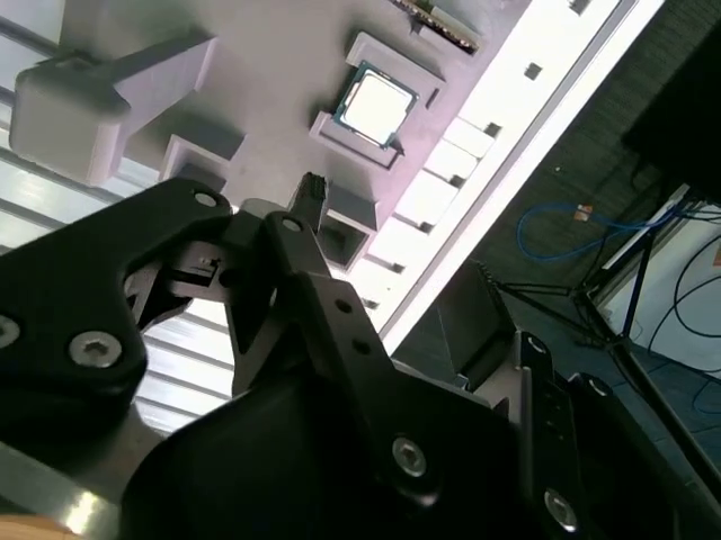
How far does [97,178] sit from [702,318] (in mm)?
1617

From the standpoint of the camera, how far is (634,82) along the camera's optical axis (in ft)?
3.52

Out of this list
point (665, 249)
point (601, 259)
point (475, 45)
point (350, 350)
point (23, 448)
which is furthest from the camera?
point (601, 259)

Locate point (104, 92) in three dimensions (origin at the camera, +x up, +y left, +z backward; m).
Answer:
(0.055, 0.080, -0.139)

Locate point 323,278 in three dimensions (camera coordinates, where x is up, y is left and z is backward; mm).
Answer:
(-2, 8, -96)

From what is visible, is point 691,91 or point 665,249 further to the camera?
point 665,249

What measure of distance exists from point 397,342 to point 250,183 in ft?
0.59

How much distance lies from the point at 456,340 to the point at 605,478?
0.179ft

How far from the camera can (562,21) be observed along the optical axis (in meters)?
0.25

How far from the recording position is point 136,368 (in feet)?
0.21

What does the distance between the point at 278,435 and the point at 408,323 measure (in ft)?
1.01

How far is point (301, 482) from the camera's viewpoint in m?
0.06

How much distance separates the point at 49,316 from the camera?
0.06 meters

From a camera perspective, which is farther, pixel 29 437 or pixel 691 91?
pixel 691 91

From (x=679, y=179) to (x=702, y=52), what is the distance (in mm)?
320

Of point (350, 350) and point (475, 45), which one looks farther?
point (475, 45)

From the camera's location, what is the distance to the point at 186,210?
99 millimetres

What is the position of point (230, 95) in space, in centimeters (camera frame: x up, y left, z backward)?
(10.2, 7.6, -26.2)

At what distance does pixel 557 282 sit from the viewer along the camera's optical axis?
1414mm

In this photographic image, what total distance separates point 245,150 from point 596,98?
110.2 centimetres

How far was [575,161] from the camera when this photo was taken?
118.6cm

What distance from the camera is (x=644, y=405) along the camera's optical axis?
1.75m

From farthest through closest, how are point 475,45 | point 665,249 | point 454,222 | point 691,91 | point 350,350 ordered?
point 665,249 > point 691,91 > point 454,222 > point 475,45 > point 350,350
